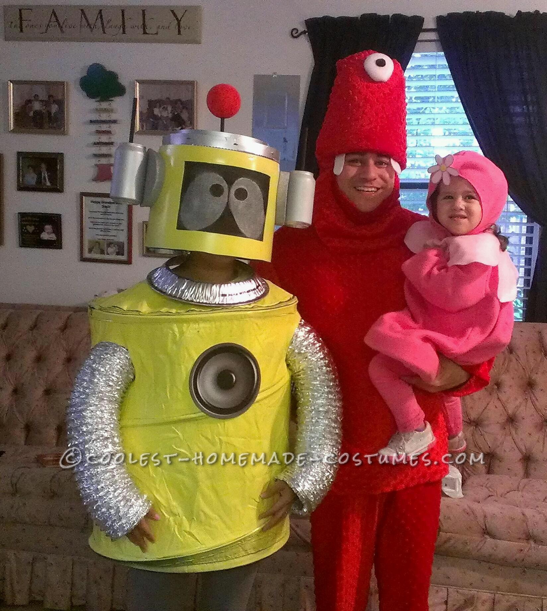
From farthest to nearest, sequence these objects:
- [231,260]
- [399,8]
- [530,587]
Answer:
[399,8], [530,587], [231,260]

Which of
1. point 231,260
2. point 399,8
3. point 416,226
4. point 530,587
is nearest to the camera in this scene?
point 231,260

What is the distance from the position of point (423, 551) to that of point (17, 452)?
4.78 feet

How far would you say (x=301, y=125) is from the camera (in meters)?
2.43

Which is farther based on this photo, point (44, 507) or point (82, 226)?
point (82, 226)

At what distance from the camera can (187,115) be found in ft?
8.07

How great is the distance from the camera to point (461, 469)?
1.84m

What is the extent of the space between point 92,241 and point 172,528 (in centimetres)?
200

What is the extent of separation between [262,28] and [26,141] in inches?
50.2

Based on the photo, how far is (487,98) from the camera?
231 cm

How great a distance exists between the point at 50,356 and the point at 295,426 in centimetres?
140

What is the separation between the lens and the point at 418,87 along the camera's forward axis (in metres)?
2.49

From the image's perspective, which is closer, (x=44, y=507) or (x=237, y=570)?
(x=237, y=570)

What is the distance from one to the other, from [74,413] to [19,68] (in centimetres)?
236

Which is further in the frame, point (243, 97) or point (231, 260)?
point (243, 97)

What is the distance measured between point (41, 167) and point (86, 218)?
1.10 ft

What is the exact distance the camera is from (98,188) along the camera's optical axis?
8.41ft

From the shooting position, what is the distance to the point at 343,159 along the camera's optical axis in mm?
1144

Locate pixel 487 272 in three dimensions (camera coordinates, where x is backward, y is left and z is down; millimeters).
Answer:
(-1020, -418, -65)

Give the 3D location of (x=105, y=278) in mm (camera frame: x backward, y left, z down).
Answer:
(-2605, 839, -137)

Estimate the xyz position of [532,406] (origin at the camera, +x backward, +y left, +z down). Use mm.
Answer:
(-1871, -928, 361)

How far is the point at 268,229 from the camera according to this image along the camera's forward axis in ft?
3.09

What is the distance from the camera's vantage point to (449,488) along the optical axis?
5.34ft
